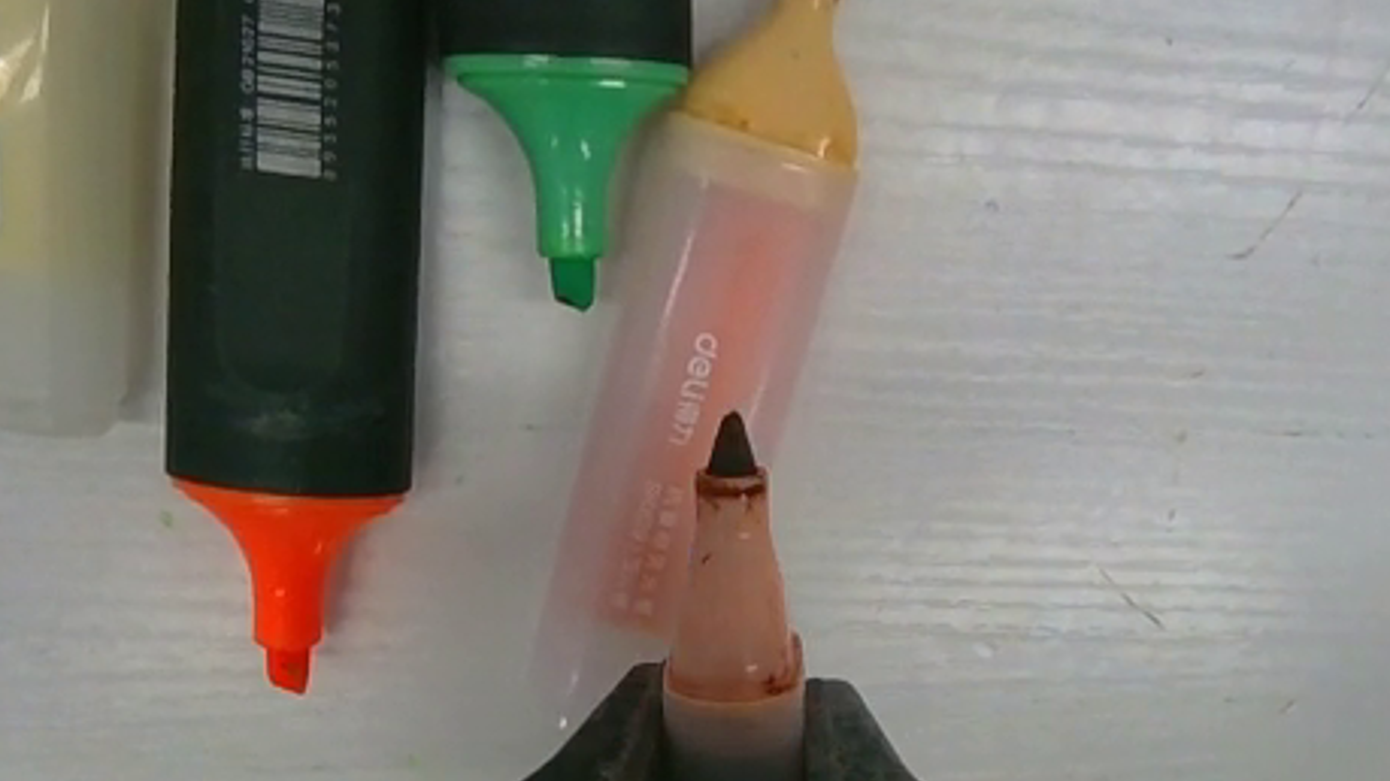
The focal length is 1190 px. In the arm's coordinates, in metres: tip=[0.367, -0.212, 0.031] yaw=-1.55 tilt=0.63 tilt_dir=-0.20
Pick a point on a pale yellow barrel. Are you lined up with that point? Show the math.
Pale yellow barrel: at (4, 125)
Spot straight below the gripper: (746, 693)
Gap right in the picture ≈ -0.077 m
Gap up in the picture ≈ 0.068 m
Picture right, in the arm's axes = (cos(yaw), sin(yaw)) = (cos(-1.55), sin(-1.55)) = (0.021, -1.000)
Picture up, in the arm's axes = (-sin(yaw), cos(yaw)) = (1.000, 0.021)
Move = gap right · picture right + gap up · picture up = -0.077 · (0.021, -1.000) + 0.068 · (1.000, 0.021) = (0.066, 0.078) m
Target = tip + move = (0.367, -0.212) + (0.066, 0.078) = (0.433, -0.134) m
Distance to move = √(0.066² + 0.078²) = 0.102 m
Lined up (within 0.02 m)? 0.102 ≥ 0.02, so no
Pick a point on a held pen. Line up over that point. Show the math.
Held pen: at (731, 579)
Spot straight below the gripper: (746, 693)
Gap right in the picture ≈ -0.004 m
Gap up in the picture ≈ 0.022 m
Picture right, in the arm's axes = (cos(yaw), sin(yaw)) = (cos(-1.55), sin(-1.55)) = (0.021, -1.000)
Picture up, in the arm's axes = (-sin(yaw), cos(yaw)) = (1.000, 0.021)
Move = gap right · picture right + gap up · picture up = -0.004 · (0.021, -1.000) + 0.022 · (1.000, 0.021) = (0.022, 0.004) m
Target = tip + move = (0.367, -0.212) + (0.022, 0.004) = (0.389, -0.208) m
Distance to move = √(0.022² + 0.004²) = 0.022 m
Lined up already (within 0.02 m)? 0.022 ≥ 0.02, so no
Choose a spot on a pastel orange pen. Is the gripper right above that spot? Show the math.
Pastel orange pen: at (695, 337)
Spot straight below the gripper: (746, 693)
Gap right in the picture ≈ -0.005 m
Gap up in the picture ≈ 0.044 m
Picture right, in the arm's axes = (cos(yaw), sin(yaw)) = (cos(-1.55), sin(-1.55)) = (0.021, -1.000)
Picture up, in the arm's axes = (-sin(yaw), cos(yaw)) = (1.000, 0.021)
Move = gap right · picture right + gap up · picture up = -0.005 · (0.021, -1.000) + 0.044 · (1.000, 0.021) = (0.044, 0.006) m
Target = tip + move = (0.367, -0.212) + (0.044, 0.006) = (0.411, -0.206) m
Distance to move = √(0.044² + 0.006²) = 0.044 m
Lined up (within 0.02 m)? 0.044 ≥ 0.02, so no
